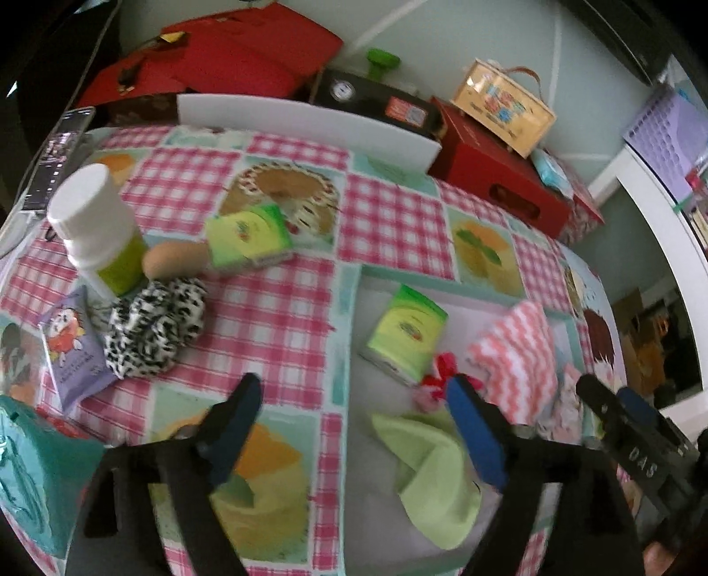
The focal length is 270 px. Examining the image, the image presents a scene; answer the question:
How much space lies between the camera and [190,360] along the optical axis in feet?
0.532

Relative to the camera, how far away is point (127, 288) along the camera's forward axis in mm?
148

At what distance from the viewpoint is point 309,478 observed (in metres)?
0.151

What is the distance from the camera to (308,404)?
174 mm

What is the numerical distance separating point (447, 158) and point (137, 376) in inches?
19.56

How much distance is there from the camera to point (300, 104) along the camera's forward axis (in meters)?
0.289

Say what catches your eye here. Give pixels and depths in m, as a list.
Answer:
- egg (170, 262): 0.150 m
- spotted scrunchie (157, 328): 0.136 m
- tabletop (275, 310): 0.198 m
- tissue pack (405, 339): 0.186 m
- green cloth (436, 469): 0.147 m
- red bow (437, 370): 0.183 m

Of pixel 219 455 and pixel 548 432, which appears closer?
pixel 219 455

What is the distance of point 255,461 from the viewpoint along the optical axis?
0.481 ft

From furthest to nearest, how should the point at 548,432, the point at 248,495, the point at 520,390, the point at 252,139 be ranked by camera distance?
the point at 252,139, the point at 548,432, the point at 520,390, the point at 248,495

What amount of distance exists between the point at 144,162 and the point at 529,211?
65.0cm

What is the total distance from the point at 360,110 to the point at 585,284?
0.487 m

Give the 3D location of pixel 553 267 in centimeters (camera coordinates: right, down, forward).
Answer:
(32.4, -6.0, 34.9)

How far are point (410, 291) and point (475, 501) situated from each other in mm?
170

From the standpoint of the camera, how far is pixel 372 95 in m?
0.287

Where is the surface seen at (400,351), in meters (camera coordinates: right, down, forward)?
(0.032, 0.032, 0.182)

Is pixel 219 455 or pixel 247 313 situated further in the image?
pixel 247 313

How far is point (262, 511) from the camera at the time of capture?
0.132 metres
